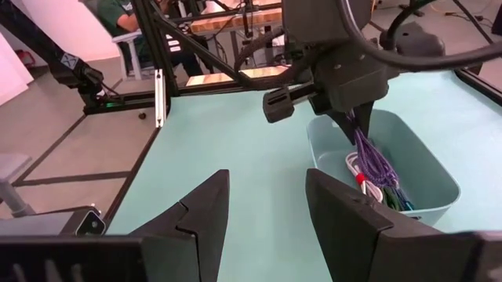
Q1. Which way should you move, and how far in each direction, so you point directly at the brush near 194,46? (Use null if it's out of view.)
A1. null

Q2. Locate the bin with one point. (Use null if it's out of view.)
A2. 439,184

